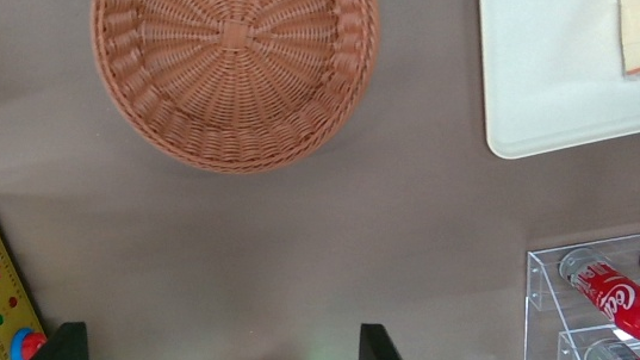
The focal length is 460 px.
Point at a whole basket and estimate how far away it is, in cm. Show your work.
Position in the image: (236, 32)
Opposite edges: (93, 31), (378, 31)
Apparent size = 378 − 93 = 285 px
Physical size ≈ 28.8 cm
Distance from the camera = focal length × physical size / apparent size = 460 × 28.8 / 285 = 46.5 cm
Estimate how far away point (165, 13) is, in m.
0.500
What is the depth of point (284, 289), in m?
0.656
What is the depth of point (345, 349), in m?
0.699
